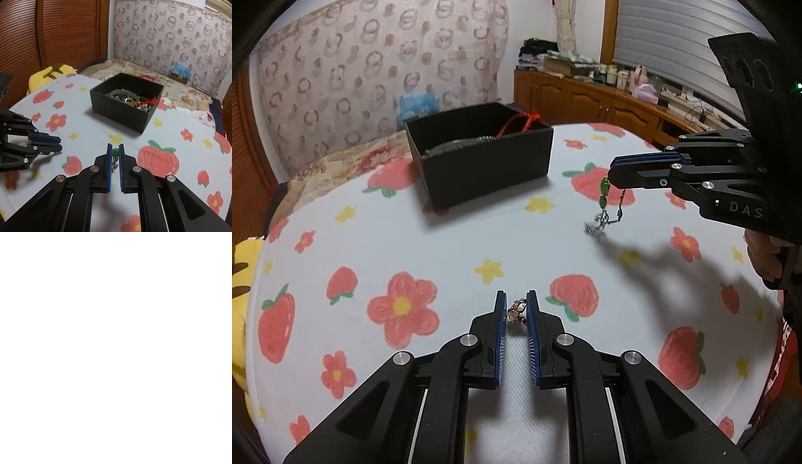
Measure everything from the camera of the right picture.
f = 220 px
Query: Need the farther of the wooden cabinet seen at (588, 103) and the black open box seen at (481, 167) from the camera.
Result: The wooden cabinet
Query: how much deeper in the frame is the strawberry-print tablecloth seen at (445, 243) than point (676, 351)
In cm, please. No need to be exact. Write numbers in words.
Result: Six centimetres
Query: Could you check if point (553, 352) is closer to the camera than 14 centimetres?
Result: Yep
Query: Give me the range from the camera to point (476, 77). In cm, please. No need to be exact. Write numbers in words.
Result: One hundred fifty-seven centimetres
